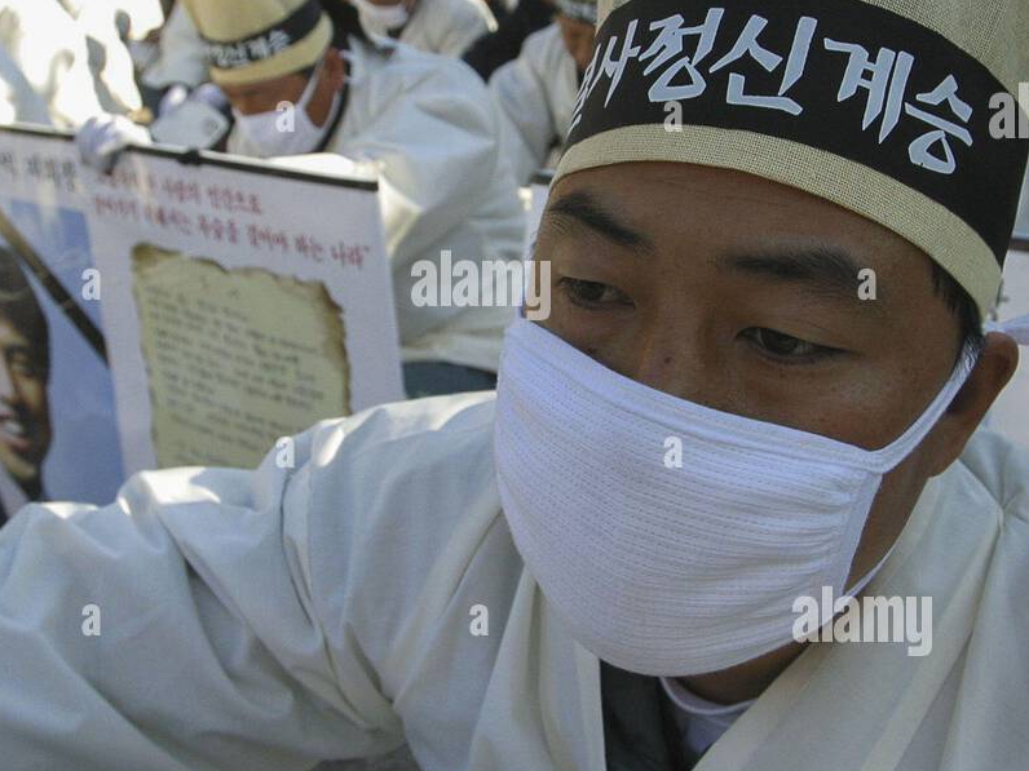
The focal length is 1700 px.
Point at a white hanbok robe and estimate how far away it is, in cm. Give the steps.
Location: (535, 101)
Opposite edges: (520, 185), (552, 23)
Apparent size = sqrt((552 - 520)^2 + (185 - 23)^2) = 165 px
Real size ≈ 29.4 cm
Distance from the camera = focal length * real size / apparent size = 1700 * 29.4 / 165 = 302.9 cm
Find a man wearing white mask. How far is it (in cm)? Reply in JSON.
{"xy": [340, 123], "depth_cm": 221.6}
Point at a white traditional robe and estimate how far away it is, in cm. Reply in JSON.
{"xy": [95, 31], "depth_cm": 406.2}
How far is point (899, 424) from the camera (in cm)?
105.5
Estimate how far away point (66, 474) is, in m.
2.162
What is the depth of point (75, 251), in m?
2.016
